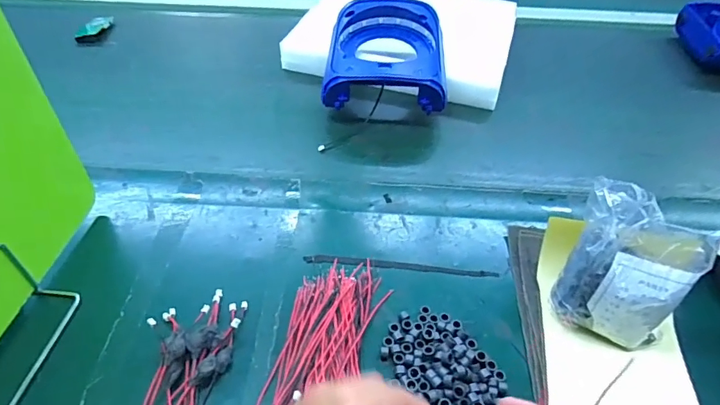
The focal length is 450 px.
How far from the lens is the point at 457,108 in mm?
693

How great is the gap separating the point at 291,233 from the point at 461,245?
0.188m

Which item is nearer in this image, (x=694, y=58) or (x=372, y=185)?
(x=372, y=185)

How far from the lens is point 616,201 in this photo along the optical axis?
37.8 centimetres

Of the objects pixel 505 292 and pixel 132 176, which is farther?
pixel 132 176

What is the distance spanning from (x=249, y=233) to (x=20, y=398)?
24.4 centimetres

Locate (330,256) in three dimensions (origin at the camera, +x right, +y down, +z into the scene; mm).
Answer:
(-31, 57, 472)

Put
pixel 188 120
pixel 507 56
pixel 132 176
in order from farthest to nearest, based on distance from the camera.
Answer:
1. pixel 507 56
2. pixel 188 120
3. pixel 132 176

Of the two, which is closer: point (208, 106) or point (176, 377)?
point (176, 377)

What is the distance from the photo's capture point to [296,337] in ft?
1.333

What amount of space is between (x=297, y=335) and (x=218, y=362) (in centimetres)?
7.1

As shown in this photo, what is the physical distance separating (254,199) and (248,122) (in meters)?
0.166

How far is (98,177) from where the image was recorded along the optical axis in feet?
1.754

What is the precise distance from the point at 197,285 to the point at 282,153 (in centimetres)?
22.5

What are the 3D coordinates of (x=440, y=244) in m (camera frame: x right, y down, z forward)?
(0.088, 0.046, 0.501)

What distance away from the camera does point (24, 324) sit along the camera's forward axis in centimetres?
40.6

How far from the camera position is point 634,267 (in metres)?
0.372

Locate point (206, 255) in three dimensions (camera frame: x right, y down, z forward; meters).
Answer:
(-0.164, 0.056, 0.477)

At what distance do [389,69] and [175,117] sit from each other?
1.043ft

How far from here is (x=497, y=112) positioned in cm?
69.2

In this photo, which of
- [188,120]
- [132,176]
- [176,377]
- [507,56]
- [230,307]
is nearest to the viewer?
[176,377]

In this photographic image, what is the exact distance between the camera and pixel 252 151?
60.6cm

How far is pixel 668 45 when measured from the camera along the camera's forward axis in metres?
0.796
